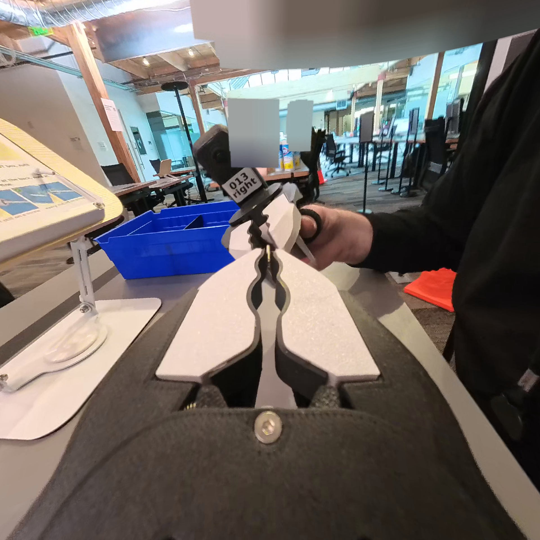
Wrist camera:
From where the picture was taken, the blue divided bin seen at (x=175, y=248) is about 444mm away.
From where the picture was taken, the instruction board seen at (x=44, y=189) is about 298mm away.
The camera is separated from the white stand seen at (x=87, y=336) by 333mm.
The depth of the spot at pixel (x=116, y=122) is 3673mm.
